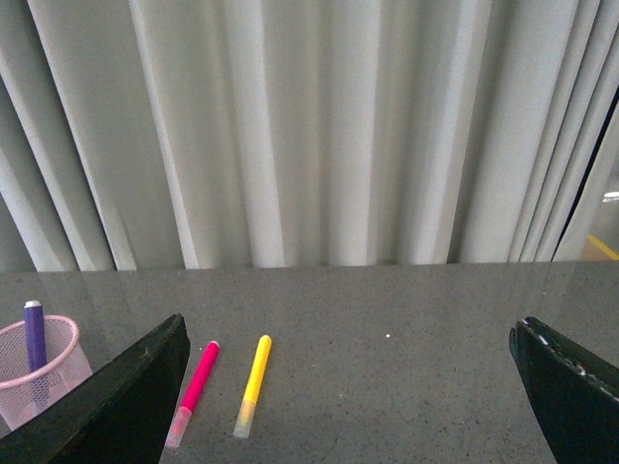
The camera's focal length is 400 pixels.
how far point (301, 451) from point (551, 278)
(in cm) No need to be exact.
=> around 47 centimetres
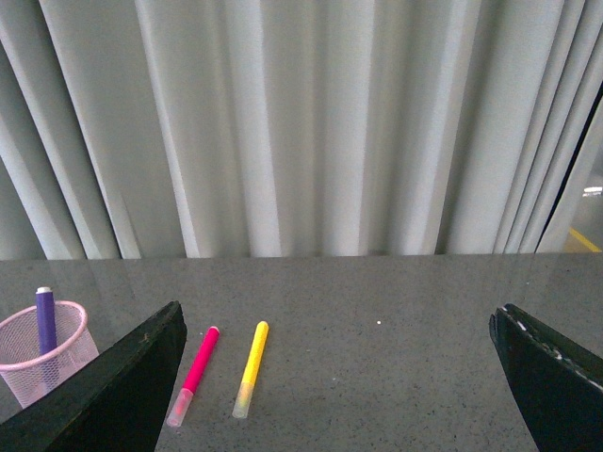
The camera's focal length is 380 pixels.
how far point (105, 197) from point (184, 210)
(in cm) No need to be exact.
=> around 12 centimetres
